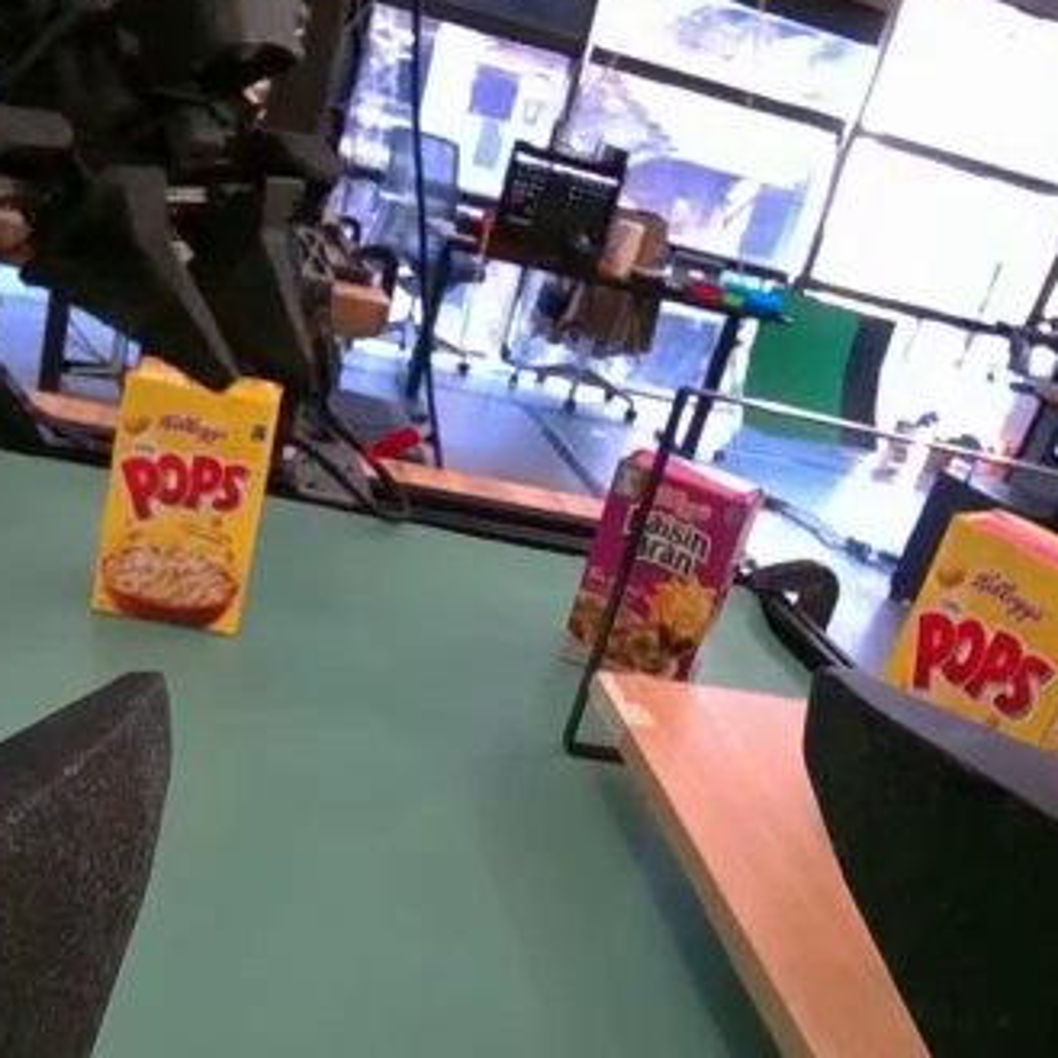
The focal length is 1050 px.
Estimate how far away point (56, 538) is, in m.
0.659
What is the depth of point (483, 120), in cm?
394.0
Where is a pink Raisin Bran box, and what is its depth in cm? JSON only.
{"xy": [702, 512], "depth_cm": 58.0}
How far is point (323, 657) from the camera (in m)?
0.593
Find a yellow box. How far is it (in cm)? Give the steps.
Position in the image: (197, 432)
Edge pixels: (110, 483), (259, 509)
Size in the image = √((259 - 110)² + (509 - 483)²) = 151 px
Real size ≈ 7.9 cm
Distance = focal length × real size / size in the image = 1050 × 7.9 / 151 = 54.9 cm
